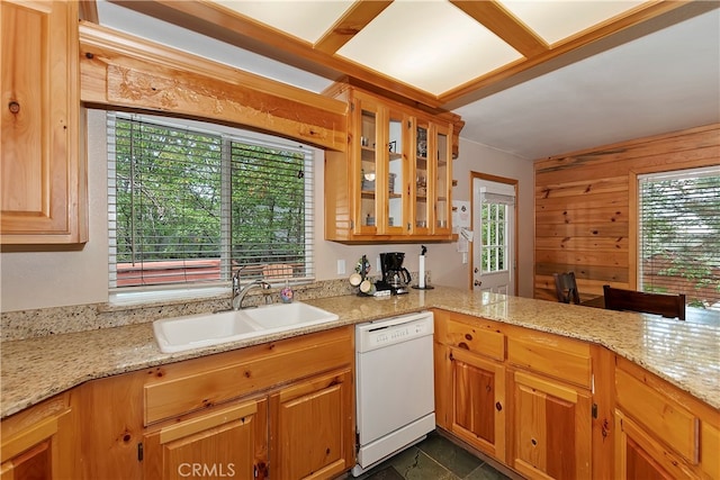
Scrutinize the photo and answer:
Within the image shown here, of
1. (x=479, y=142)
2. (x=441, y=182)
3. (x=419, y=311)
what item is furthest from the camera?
(x=479, y=142)

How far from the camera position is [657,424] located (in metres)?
1.08

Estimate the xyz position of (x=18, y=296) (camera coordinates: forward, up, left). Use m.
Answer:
(1.36, -0.24, 1.48)

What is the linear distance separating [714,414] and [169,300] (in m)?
2.19

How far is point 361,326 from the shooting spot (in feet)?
5.68

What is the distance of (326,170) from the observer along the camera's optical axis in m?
2.29

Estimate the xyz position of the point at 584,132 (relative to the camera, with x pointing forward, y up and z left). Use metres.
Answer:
(2.97, 1.03, -2.14)

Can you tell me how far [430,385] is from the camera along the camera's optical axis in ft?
6.64

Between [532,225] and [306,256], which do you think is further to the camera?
[532,225]

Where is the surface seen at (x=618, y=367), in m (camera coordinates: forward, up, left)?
(1.29, -0.53, -1.07)

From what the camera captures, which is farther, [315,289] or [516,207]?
[516,207]

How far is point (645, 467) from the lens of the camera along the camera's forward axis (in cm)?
115

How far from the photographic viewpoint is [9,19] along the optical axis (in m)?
1.08

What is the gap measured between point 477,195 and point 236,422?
9.65 ft

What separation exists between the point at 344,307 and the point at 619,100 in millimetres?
2480

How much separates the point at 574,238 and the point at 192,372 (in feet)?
13.3

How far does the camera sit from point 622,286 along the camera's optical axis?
10.7 feet

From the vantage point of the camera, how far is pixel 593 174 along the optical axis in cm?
348

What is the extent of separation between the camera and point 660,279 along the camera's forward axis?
3053 millimetres

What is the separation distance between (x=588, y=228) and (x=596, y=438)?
284 centimetres

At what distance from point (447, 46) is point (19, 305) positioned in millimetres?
2340

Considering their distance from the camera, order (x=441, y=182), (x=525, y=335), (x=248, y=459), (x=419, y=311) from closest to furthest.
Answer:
1. (x=248, y=459)
2. (x=525, y=335)
3. (x=419, y=311)
4. (x=441, y=182)

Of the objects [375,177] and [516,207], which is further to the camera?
[516,207]
